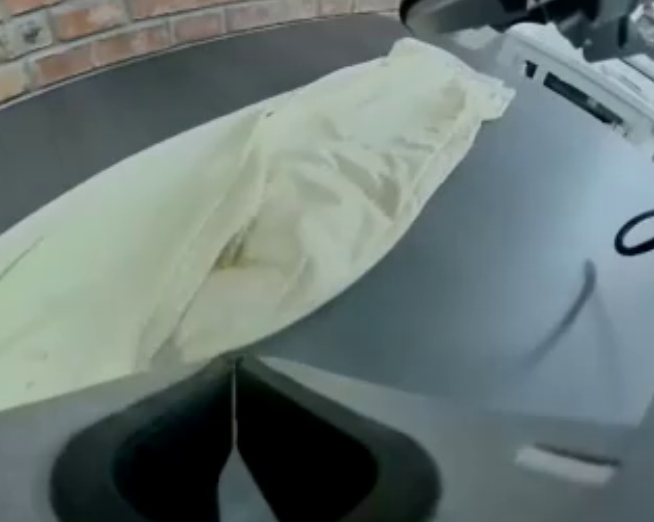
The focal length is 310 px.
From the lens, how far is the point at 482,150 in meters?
0.359

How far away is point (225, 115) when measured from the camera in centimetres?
31.9

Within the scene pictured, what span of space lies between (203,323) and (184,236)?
7.3cm

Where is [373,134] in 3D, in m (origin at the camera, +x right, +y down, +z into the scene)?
(0.056, -0.137, 0.338)

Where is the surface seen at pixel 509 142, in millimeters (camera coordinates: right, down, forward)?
(240, -142, 384)

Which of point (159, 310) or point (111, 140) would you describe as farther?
point (111, 140)

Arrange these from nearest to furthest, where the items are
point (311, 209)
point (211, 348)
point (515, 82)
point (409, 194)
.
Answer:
point (211, 348), point (311, 209), point (409, 194), point (515, 82)

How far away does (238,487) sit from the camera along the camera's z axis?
14.4 cm

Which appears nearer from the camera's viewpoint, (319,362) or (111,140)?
(319,362)

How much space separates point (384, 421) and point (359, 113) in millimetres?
357

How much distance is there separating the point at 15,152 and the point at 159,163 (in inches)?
7.65

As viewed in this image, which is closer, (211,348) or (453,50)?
(211,348)

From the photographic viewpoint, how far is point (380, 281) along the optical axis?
0.759ft

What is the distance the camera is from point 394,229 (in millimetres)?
262

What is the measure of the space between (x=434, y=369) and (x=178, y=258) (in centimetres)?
18.4

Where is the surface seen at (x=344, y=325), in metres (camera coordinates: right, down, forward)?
(0.012, 0.041, 0.208)

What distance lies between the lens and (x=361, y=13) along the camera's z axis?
67.7 centimetres

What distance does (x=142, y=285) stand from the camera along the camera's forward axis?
0.620ft

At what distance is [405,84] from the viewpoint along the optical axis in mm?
430

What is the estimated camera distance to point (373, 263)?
239mm

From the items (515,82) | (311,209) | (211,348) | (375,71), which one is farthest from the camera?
(515,82)

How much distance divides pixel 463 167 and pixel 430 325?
194 millimetres

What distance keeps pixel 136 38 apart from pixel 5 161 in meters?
0.300
